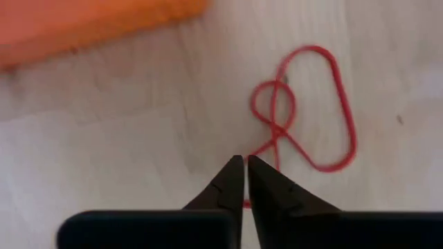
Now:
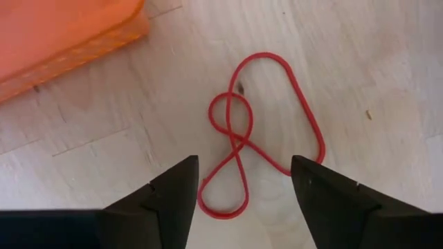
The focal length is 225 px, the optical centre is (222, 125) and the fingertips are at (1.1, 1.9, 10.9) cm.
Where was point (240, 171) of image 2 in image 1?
[276, 161]
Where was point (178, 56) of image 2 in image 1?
[230, 38]
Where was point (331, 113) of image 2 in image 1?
[367, 114]
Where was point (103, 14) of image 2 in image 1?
out of view
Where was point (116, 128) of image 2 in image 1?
[153, 103]
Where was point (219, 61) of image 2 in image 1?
[269, 49]
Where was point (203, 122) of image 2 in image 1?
[244, 107]
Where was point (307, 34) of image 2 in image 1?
[356, 33]
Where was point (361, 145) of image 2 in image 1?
[389, 148]
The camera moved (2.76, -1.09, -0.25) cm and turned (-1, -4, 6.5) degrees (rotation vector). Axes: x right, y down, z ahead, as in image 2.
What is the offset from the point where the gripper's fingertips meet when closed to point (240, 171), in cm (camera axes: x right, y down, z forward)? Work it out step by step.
Same point in image 1: (276, 161)
Lens distortion: small
With the camera's turn undone = (276, 161) rotated by (1, 4, -6.5) degrees = (296, 150)
Shift in x = 296 - 240 = 56 px
Pixels from centre = 296 - 222 = 74 px
Depth = (focal length * move right - pixels from centre * move ahead) / shift = (225 * 2.76 - 74 * (-0.25)) / 56 = (621 - (-18.5)) / 56 = 639.5 / 56 = 11.4 cm
Right of the camera = (x - centre x) * depth / focal length = (240 - 222) * 11.4 / 225 = 0.9 cm
Down from the camera = (y - centre y) * depth / focal length = (171 - 125) * 11.4 / 225 = 2.3 cm
Offset = (right, down, depth) - fingertips = (0.9, 2.3, 11.4) - (1.1, 1.9, 10.9) = (-0.2, 0.4, 0.5) cm
Between the fingers? yes
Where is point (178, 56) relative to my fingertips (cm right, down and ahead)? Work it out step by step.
Same point in image 1: (230, 38)
Lens distortion: small
With the camera's turn undone = (230, 38) rotated by (1, 4, -6.5) degrees = (236, 32)
Shift in x = 236 - 178 = 58 px
Pixels from centre = 236 - 222 = 14 px
Depth = (focal length * move right - pixels from centre * move ahead) / shift = (225 * 2.76 - 14 * (-0.25)) / 58 = (621 - (-3.5)) / 58 = 624.5 / 58 = 10.8 cm
Right of the camera = (x - centre x) * depth / focal length = (178 - 222) * 10.8 / 225 = -2.1 cm
Down from the camera = (y - centre y) * depth / focal length = (56 - 125) * 10.8 / 225 = -3.3 cm
Offset = (right, down, depth) - fingertips = (-2.1, -3.3, 10.8) - (1.1, 1.9, 10.9) = (-3.2, -5.2, -0.1) cm
Between the fingers? no
